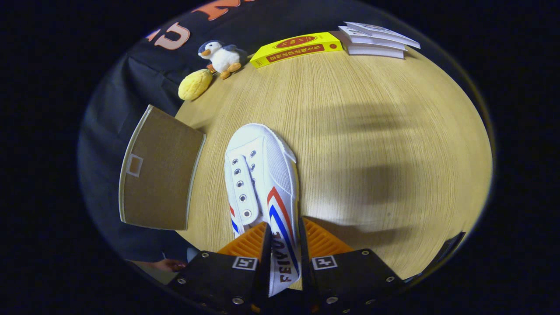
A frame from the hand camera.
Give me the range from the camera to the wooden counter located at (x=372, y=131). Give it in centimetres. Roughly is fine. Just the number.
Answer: 15
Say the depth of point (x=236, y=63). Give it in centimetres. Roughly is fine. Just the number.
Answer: 35
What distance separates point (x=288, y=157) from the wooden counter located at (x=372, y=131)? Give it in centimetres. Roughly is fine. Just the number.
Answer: 11
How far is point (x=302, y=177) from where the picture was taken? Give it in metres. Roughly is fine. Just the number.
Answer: 0.17
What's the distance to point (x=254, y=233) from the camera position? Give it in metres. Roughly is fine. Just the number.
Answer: 0.11
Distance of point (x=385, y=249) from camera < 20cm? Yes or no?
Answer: Yes
